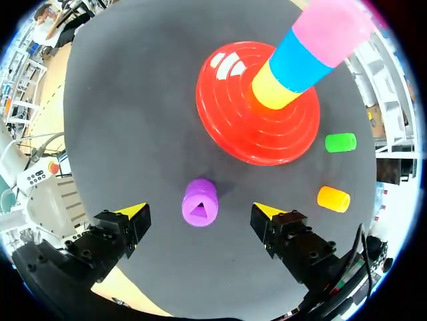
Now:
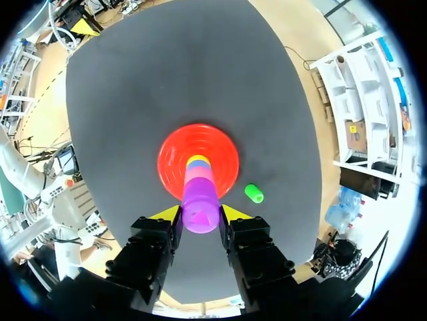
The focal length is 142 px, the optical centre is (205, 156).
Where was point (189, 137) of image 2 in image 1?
[246, 49]
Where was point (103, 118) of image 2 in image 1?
[110, 55]
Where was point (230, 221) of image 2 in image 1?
on the gripper
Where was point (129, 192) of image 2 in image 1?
[132, 156]
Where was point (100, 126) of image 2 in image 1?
[103, 65]
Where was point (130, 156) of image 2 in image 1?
[142, 89]
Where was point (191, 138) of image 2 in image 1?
[250, 49]
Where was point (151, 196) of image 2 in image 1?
[175, 160]
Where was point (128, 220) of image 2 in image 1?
hidden
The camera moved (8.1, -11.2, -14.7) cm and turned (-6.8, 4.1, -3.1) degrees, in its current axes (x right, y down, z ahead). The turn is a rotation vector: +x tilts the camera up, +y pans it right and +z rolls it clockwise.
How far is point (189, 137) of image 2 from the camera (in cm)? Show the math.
In image 1: (246, 49)
Lens distortion: too large to triangulate
Depth by eye: about 26.8 cm
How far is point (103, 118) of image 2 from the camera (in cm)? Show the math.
In image 1: (110, 55)
Lens distortion: too large to triangulate
Depth by eye: about 27.0 cm
